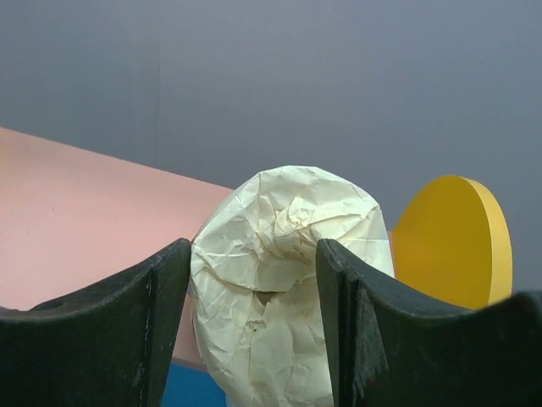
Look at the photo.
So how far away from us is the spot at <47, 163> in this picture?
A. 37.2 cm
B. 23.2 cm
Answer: A. 37.2 cm
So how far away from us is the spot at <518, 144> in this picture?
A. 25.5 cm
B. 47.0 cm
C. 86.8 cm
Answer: B. 47.0 cm
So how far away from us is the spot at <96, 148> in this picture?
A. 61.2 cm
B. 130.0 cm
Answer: A. 61.2 cm
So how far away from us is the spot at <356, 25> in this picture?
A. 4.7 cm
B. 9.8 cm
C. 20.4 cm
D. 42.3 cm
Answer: D. 42.3 cm
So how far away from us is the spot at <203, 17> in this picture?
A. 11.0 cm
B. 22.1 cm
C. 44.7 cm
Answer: C. 44.7 cm
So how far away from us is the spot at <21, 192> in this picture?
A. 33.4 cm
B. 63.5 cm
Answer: A. 33.4 cm
